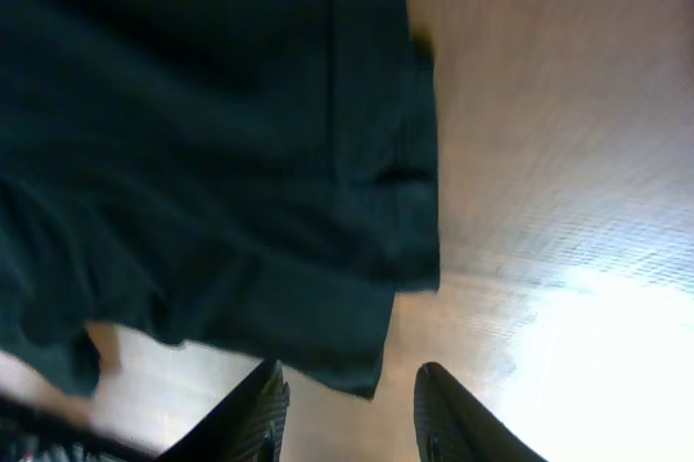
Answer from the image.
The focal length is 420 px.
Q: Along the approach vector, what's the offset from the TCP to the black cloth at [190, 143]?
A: 17.4 cm
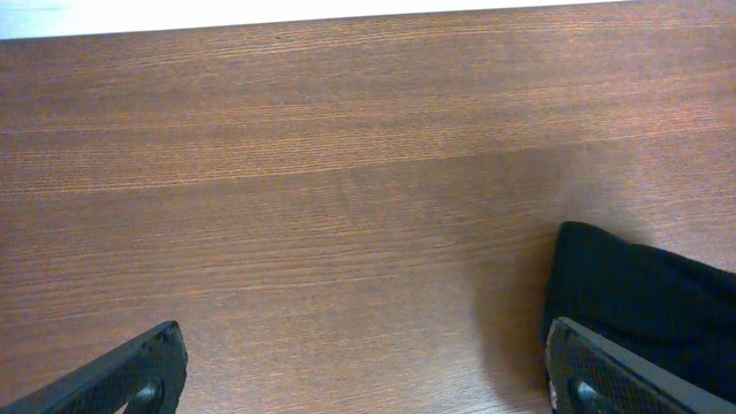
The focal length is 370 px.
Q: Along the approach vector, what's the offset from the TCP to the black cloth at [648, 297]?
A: 15.3 cm
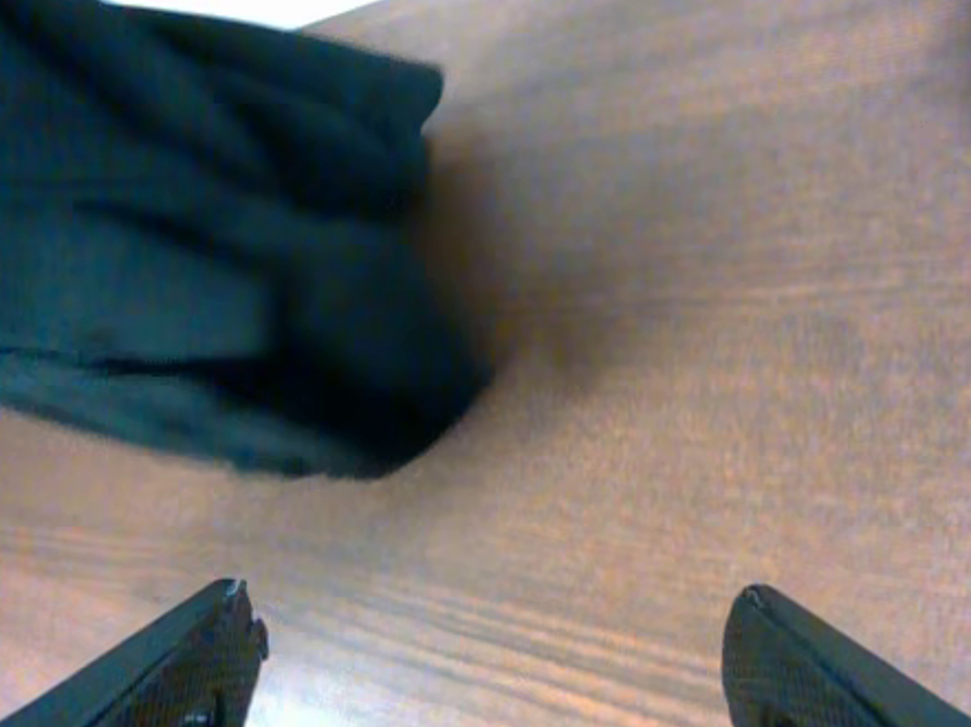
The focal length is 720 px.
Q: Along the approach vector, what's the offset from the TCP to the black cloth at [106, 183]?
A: 13.5 cm
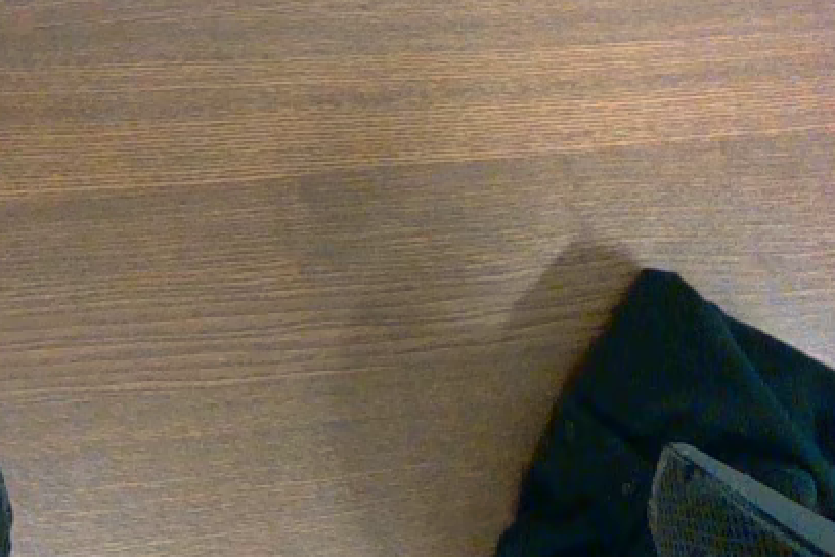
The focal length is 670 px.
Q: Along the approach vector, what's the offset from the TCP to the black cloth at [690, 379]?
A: 18.1 cm
